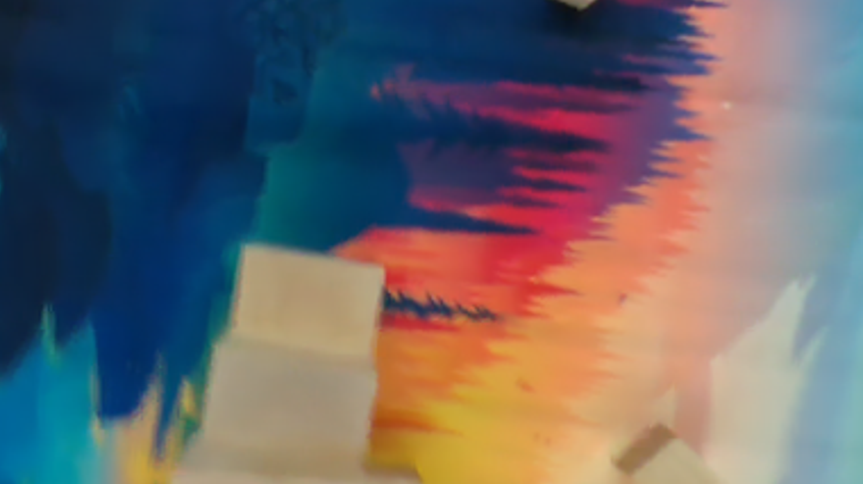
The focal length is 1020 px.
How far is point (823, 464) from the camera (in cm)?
50.0
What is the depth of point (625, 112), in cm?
47.2
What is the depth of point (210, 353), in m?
0.482
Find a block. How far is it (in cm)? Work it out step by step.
Pixel: (309, 294)
Edge pixels: (236, 289), (379, 314)
Apparent size = √((379 − 236)² + (314 − 289)²) = 145 px
Real size ≈ 6.0 cm
Distance = focal length × real size / apparent size = 1020 × 6.0 / 145 = 42.2 cm
